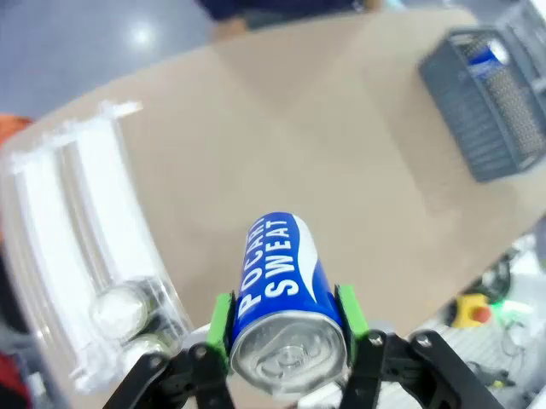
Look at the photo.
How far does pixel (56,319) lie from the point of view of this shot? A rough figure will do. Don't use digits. three hundred sixty-eight millimetres
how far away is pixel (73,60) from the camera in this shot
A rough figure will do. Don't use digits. one thousand two hundred forty-nine millimetres
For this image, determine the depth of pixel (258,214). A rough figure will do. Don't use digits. four hundred forty-six millimetres
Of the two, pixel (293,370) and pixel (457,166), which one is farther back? pixel (457,166)
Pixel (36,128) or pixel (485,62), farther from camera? pixel (485,62)
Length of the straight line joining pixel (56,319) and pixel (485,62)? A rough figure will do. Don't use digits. nine hundred twenty millimetres
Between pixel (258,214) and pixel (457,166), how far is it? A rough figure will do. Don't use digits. three hundred ninety-eight millimetres
